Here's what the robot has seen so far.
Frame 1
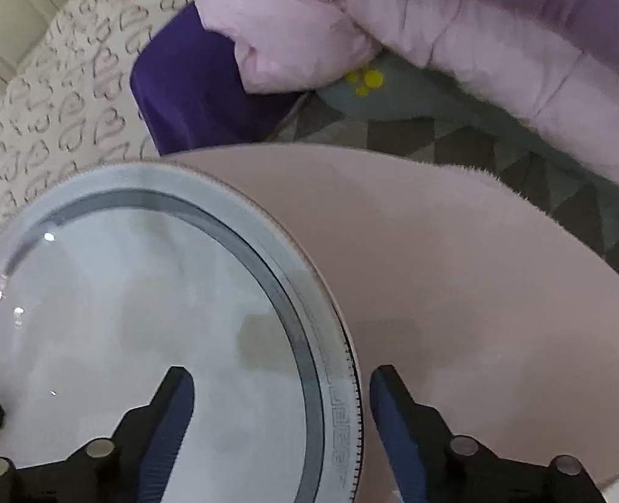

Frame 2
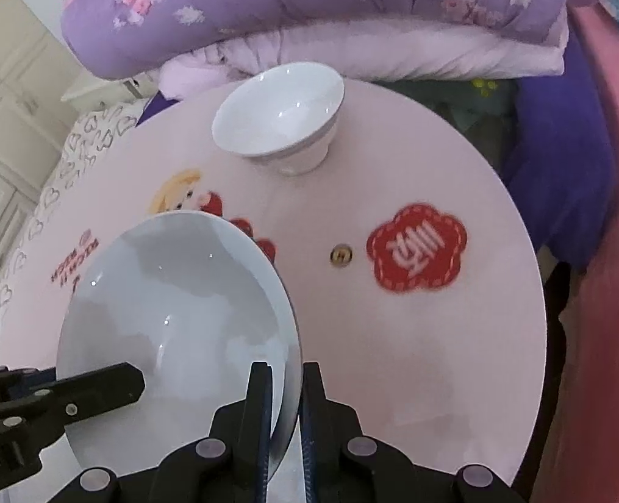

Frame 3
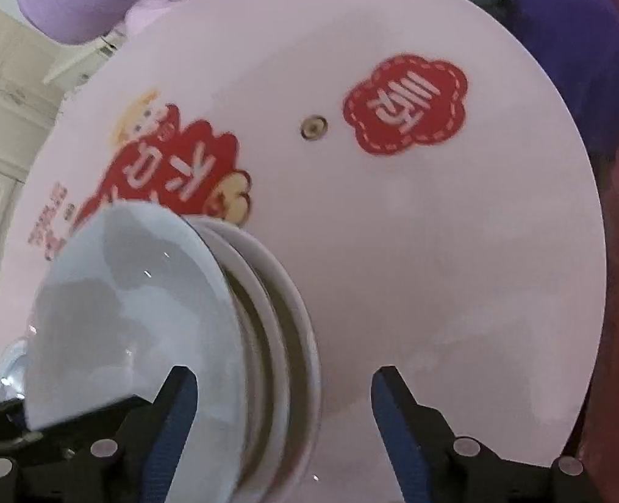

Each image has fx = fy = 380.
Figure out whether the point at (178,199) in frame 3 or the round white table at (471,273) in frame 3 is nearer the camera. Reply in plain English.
It's the round white table at (471,273) in frame 3.
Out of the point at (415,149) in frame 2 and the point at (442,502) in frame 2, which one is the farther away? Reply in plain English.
The point at (415,149) in frame 2, I'd say.
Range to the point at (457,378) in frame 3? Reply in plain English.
The depth is 0.144 meters.
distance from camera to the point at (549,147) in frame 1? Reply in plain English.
It's 0.448 meters away.
